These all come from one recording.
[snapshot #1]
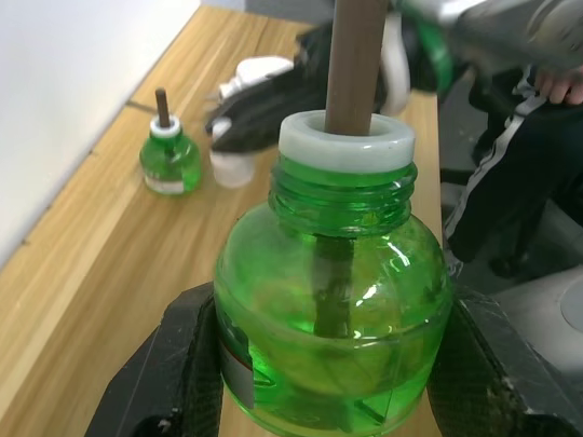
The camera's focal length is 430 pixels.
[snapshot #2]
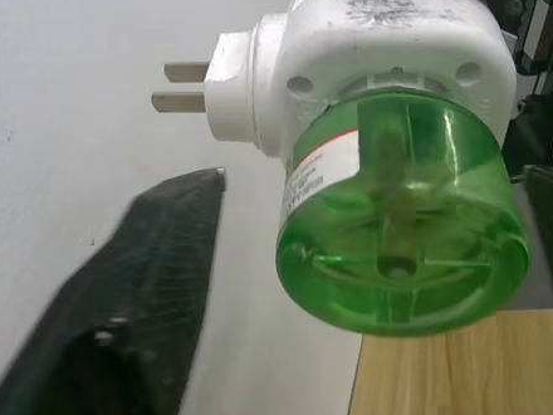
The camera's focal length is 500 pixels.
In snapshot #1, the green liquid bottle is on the left.
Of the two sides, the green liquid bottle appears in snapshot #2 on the right.
